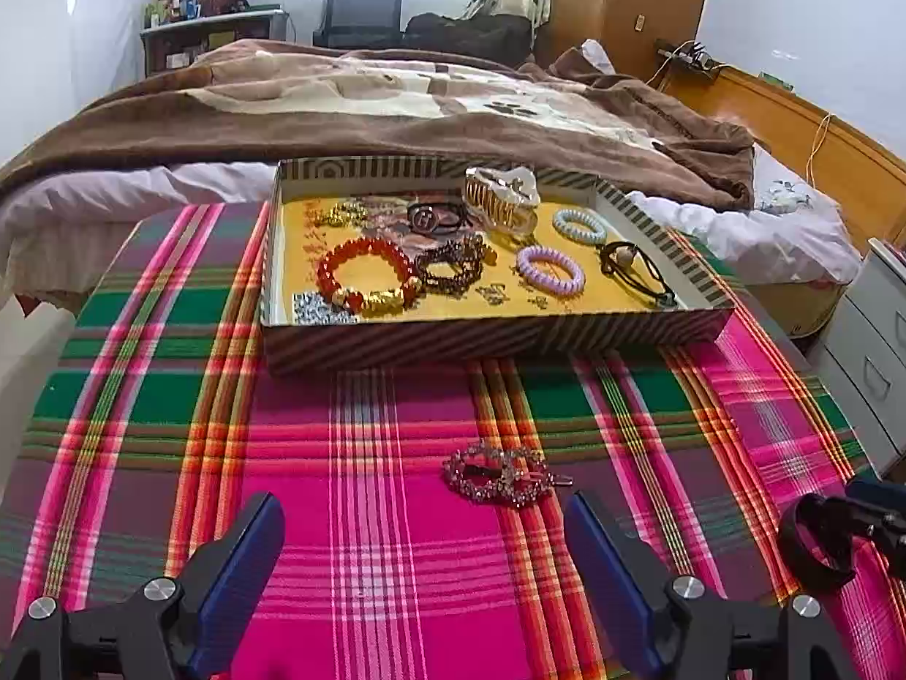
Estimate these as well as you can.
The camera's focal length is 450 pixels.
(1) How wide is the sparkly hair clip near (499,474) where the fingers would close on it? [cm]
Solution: 2.6 centimeters
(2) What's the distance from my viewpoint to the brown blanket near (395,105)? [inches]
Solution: 31.9 inches
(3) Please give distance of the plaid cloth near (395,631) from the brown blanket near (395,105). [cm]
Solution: 93.3 centimeters
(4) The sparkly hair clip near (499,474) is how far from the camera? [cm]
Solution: 19.9 centimeters
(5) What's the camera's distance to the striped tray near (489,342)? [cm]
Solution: 23.9 centimeters
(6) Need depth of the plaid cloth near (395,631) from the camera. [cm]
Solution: 14.7 centimeters
